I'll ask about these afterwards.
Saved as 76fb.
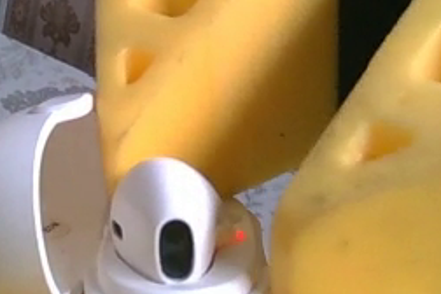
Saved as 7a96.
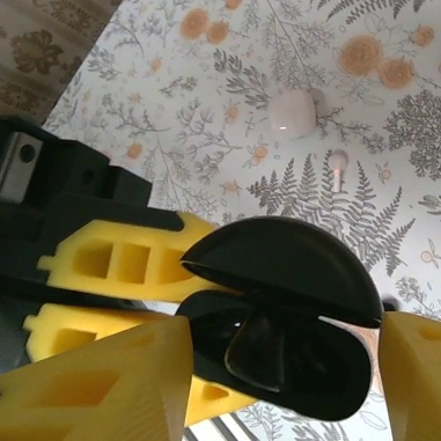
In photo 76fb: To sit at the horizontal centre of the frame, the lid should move right.
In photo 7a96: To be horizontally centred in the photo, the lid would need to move left.
